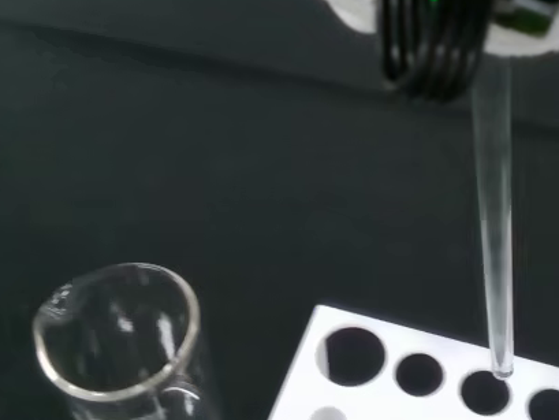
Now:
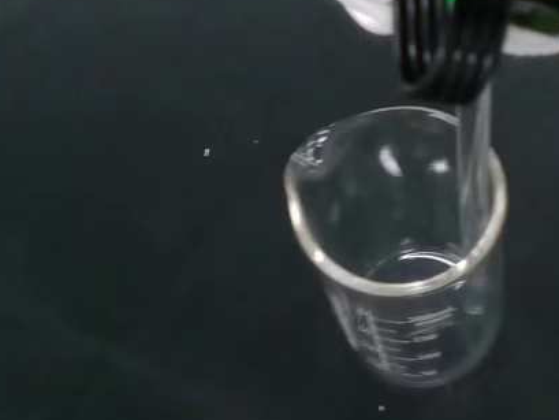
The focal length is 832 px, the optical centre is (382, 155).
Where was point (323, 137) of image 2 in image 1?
[66, 291]
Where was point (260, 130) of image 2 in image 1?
[27, 298]
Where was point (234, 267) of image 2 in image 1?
[2, 413]
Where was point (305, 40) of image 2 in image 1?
[68, 220]
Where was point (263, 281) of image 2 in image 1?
out of view
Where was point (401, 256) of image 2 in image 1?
hidden
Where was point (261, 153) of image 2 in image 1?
[28, 317]
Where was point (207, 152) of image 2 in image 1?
out of view
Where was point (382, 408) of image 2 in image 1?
out of view
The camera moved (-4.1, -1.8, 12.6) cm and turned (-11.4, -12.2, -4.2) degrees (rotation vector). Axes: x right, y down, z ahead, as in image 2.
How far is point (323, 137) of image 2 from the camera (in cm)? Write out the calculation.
Same point in image 1: (66, 291)
Lens distortion: small
With the camera's turn undone = (66, 291) rotated by (11.4, 12.2, 4.2) degrees = (256, 105)
Disparity in x = 256 − 323 = -67 px
Pixels from centre = 256 − 382 = -126 px
Depth = (focal length × move right − pixels from centre × move ahead) ÷ disparity = (832 × (-4.1) − (-126) × 12.6) ÷ (-67) = (-3411.2 − (-1587.6)) ÷ (-67) = -1823.6 ÷ (-67) = 27.2 cm
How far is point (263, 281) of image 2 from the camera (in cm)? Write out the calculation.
Same point in image 1: out of view, so can't triangulate
Depth ≈ 35.9 cm
